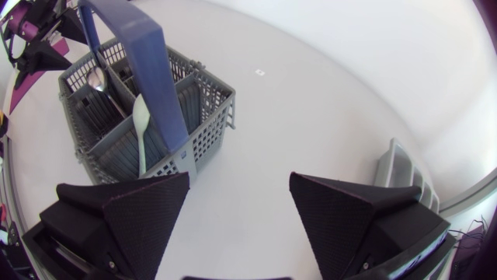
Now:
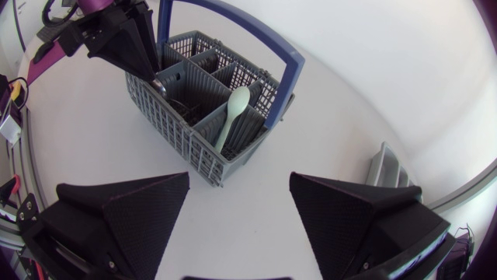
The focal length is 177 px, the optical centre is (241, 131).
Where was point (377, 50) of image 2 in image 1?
[376, 26]
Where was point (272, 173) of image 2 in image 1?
[235, 199]
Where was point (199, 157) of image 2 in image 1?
hidden
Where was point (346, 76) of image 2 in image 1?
[343, 60]
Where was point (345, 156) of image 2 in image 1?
[344, 164]
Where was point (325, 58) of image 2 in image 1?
[316, 41]
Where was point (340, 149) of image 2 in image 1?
[337, 155]
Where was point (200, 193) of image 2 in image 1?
hidden
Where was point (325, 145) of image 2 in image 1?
[316, 152]
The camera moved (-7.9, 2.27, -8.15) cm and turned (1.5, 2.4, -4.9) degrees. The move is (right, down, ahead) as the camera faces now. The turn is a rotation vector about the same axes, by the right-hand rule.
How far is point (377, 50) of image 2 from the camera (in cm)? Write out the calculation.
In image 1: (376, 26)
Lens distortion: too large to triangulate
Depth ≈ 43.1 cm
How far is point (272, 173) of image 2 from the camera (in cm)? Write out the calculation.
In image 1: (235, 199)
Lens distortion: small
With the camera's turn undone = (235, 199) rotated by (-1.5, -2.4, 4.9) degrees = (221, 203)
Disparity in x = 221 - 272 = -51 px
Pixels from centre = 221 - 241 = -20 px
Depth = (focal length * move right - pixels from centre * move ahead) / disparity = (177 * (-7.9) - (-20) * (-8.15)) / (-51) = (-1398.3 - 163) / (-51) = -1561.3 / (-51) = 30.6 cm
